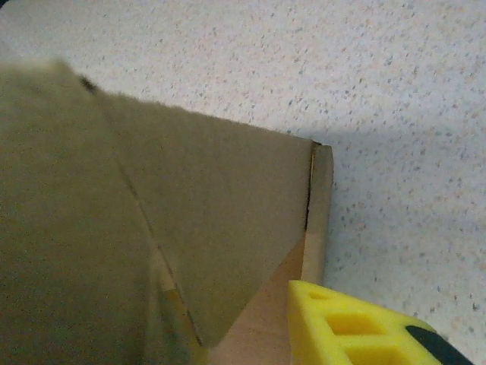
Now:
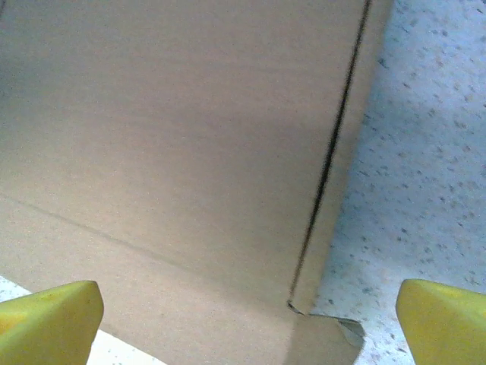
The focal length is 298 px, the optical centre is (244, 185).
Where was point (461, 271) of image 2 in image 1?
[366, 272]
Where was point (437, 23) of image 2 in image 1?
[321, 106]
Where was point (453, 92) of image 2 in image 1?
[338, 145]
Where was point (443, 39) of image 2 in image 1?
[326, 114]
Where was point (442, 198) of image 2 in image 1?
[343, 218]
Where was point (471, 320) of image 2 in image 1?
on the gripper
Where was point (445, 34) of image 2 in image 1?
[327, 112]
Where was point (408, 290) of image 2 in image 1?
on the gripper
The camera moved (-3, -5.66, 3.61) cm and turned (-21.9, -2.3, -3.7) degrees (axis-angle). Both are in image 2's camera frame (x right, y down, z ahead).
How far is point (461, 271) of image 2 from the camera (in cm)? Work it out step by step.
Same point in image 1: (366, 272)
Lens distortion: small
Without the rotation = (366, 272) rotated by (21.9, 2.3, 3.7) degrees = (373, 164)
Shift in y = 164 − 271 = -107 px
Pixels from centre = 164 − 185 = -21 px
Depth = (focal length × move down − pixels from centre × move ahead) / shift = (298 × (-5.66) − (-21) × 3.61) / (-107) = (-1686.68 − (-75.81)) / (-107) = -1610.87 / (-107) = 15.1 cm
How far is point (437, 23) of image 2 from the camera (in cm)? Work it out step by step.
Same point in image 1: (321, 106)
Lens distortion: small
Without the rotation = (321, 106) rotated by (21.9, 2.3, 3.7) degrees = (361, -32)
Shift in x = 361 − 437 = -76 px
Pixels from centre = 361 − 244 = 117 px
Depth = (focal length × move right − pixels from centre × move ahead) / shift = (298 × (-3) − 117 × 3.61) / (-76) = (-894 − 422.37) / (-76) = -1316.37 / (-76) = 17.3 cm
